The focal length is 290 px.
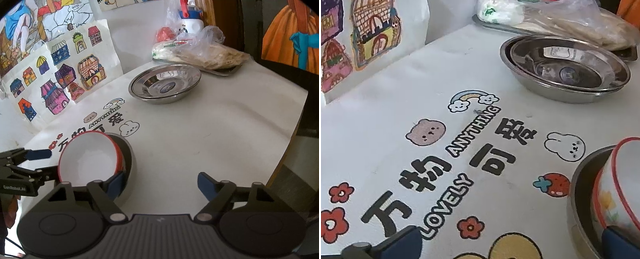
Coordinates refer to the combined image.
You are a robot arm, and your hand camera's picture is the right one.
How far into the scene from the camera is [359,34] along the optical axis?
31.3 cm

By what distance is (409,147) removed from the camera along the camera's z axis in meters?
0.255

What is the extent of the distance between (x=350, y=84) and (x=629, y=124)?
13.12 inches

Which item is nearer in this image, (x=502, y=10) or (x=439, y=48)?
(x=439, y=48)

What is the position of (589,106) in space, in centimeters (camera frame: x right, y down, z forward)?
(12.8, -3.0, 32.8)

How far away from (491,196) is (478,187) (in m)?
0.013

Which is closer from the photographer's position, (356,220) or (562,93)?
(356,220)

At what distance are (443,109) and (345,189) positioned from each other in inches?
5.21

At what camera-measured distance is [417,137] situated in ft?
0.876

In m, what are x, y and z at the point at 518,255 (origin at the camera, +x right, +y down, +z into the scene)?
(0.024, 0.084, 0.178)

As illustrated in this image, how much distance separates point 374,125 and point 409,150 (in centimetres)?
5.6

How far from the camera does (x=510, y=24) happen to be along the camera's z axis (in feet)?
1.595

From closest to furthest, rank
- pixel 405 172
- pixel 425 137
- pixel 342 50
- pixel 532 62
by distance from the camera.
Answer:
pixel 405 172 < pixel 425 137 < pixel 342 50 < pixel 532 62

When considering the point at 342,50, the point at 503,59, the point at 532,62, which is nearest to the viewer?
the point at 342,50

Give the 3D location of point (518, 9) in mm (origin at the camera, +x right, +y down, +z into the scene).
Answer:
(59, -205, 459)

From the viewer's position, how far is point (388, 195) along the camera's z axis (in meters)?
0.213

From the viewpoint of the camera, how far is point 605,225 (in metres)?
0.134

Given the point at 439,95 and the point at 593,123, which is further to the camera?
the point at 439,95

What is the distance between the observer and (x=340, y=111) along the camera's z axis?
29.4cm

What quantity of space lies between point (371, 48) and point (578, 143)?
0.876 ft

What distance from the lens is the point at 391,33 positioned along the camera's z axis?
355mm

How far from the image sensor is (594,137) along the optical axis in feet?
0.919

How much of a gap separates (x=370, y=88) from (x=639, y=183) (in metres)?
0.297
